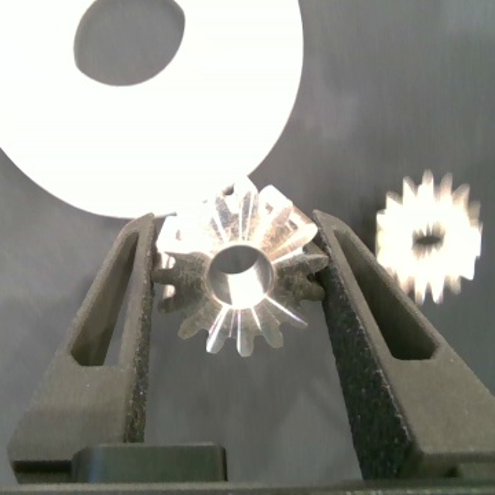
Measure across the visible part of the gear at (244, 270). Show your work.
Real size ≈ 4.0 cm
Edge pixels: (166, 311), (315, 234)
Size in the image = √((315 - 166)² + (311 - 234)²) = 168 px
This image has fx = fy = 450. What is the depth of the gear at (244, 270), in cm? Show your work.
Depth = focal length × real size / size in the image = 450 × 4.0 / 168 = 10.7 cm
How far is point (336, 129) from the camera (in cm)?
18.7
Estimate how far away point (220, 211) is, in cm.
10.4
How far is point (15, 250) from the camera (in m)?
0.197
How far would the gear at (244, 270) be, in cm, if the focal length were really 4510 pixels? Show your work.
Depth = focal length × real size / size in the image = 4510 × 4.0 / 168 = 107.4 cm
